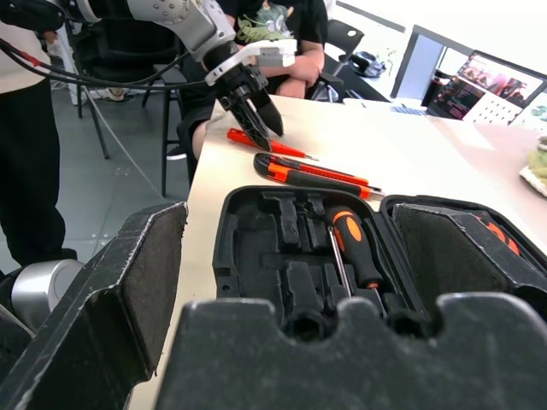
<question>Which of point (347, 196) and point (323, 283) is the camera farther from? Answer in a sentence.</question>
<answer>Of point (347, 196) and point (323, 283), the camera is farther from point (347, 196).</answer>
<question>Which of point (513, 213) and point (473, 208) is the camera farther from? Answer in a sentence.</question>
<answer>Of point (513, 213) and point (473, 208), the camera is farther from point (513, 213).</answer>
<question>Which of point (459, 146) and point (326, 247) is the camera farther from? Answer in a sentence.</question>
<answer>Of point (459, 146) and point (326, 247), the camera is farther from point (459, 146).</answer>
